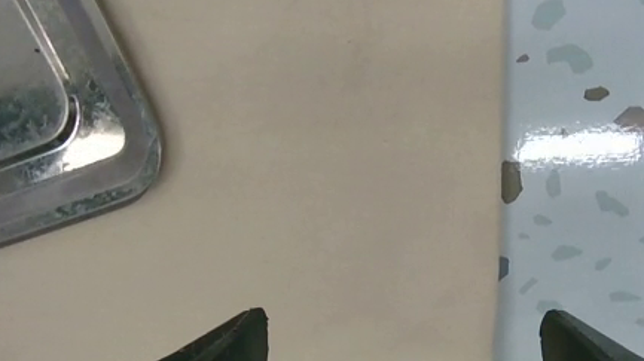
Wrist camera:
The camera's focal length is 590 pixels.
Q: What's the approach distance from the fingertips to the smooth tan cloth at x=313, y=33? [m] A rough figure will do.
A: roughly 0.15 meters
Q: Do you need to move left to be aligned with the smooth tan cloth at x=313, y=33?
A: yes
